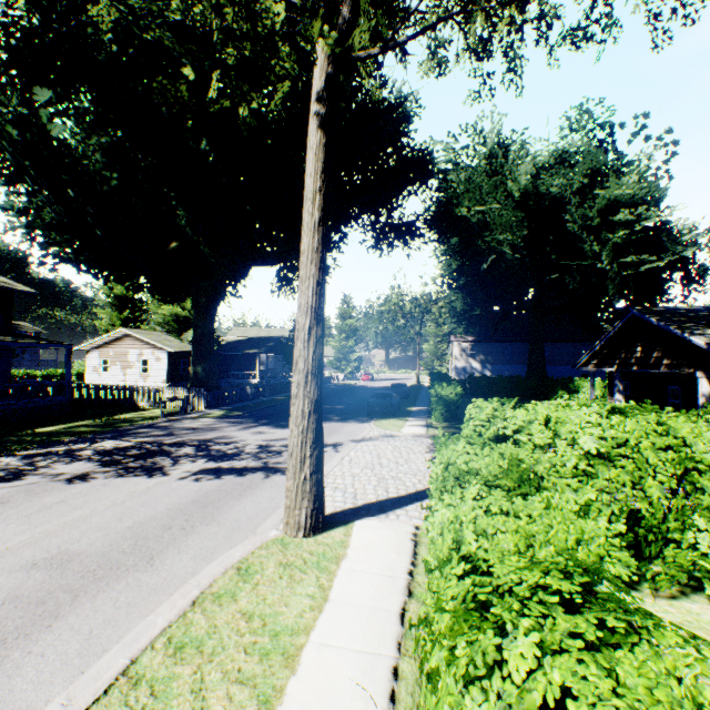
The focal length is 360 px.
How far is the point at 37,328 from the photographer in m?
76.9

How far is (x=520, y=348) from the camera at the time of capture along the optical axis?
51.3 meters

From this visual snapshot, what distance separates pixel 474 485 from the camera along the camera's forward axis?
4723 mm

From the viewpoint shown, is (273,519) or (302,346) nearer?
(302,346)

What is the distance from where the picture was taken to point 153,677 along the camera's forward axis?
4066 mm

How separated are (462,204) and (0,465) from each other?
32755 millimetres

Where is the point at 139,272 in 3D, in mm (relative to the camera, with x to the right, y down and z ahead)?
(-12793, -4900, 21047)

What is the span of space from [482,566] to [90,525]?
28.6 feet

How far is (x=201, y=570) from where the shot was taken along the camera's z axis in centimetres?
628

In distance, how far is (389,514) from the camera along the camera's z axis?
8641 mm

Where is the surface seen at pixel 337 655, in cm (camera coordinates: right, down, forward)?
(-21, 374, 442)

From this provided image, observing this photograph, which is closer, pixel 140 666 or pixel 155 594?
pixel 140 666

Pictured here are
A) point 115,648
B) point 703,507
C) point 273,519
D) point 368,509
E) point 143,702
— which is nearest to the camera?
point 143,702

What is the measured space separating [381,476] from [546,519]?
326 inches

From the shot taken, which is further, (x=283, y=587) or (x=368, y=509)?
(x=368, y=509)

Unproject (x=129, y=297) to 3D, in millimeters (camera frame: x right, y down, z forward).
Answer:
(-29074, -7358, 45719)

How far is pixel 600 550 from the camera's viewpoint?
310 centimetres

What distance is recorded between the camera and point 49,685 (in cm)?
407

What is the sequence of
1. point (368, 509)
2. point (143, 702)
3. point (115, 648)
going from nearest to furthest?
point (143, 702), point (115, 648), point (368, 509)

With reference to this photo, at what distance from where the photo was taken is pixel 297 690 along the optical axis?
394 cm

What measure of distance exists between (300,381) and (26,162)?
1702 centimetres

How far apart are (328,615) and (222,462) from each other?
8898mm

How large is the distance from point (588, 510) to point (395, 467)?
6.93 metres
